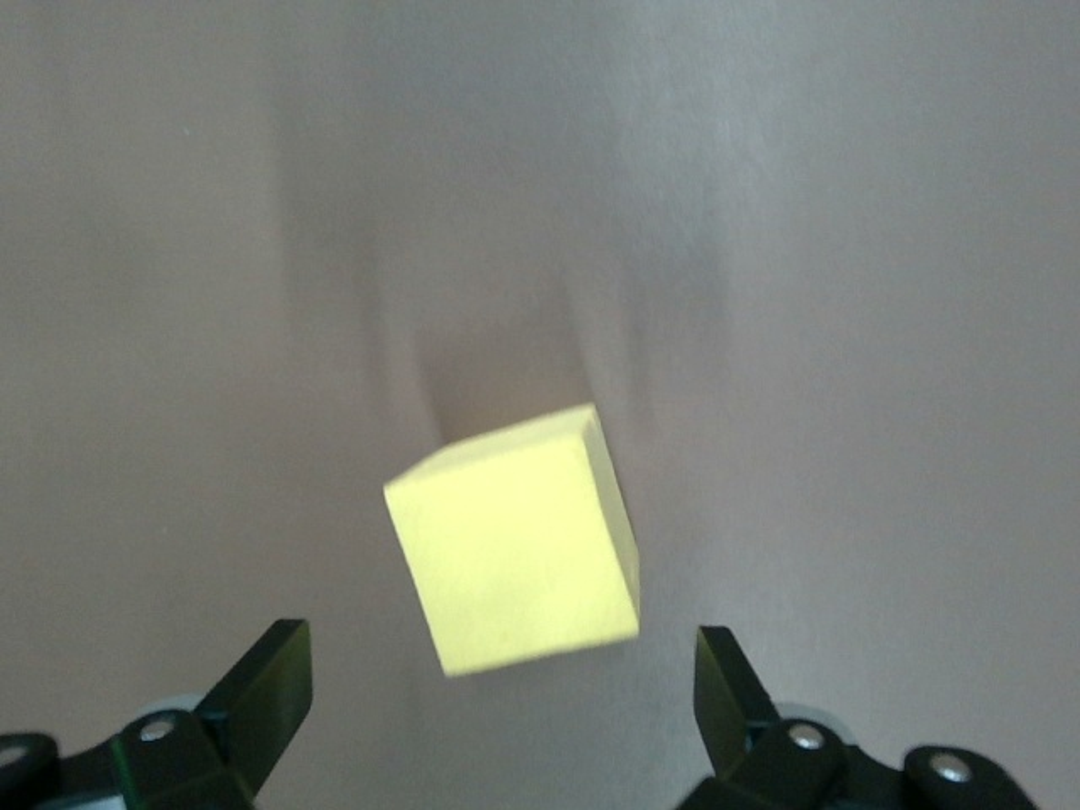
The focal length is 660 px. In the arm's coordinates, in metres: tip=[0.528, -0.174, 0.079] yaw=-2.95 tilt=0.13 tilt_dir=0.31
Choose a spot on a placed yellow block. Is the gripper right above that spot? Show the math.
Placed yellow block: pixel (512, 523)
Going straight down, the gripper lands at: (519, 620)
Offset right in the picture ≈ -0.002 m
Offset up in the picture ≈ 0.029 m
Picture right, in the arm's axes = (cos(yaw), sin(yaw)) = (cos(-2.95), sin(-2.95)) = (-0.982, -0.190)
Picture up, in the arm's axes = (-sin(yaw), cos(yaw)) = (0.190, -0.982)
Move = offset right × picture right + offset up × picture up = -0.002 × (-0.982, -0.190) + 0.029 × (0.190, -0.982) = (0.007, -0.028) m
Goal = tip + move = (0.528, -0.174) + (0.007, -0.028) = (0.535, -0.202) m
Distance to move = √(0.007² + (-0.028)²) = 0.029 m
Lined up (within 0.02 m)? 0.029 ≥ 0.02, so no
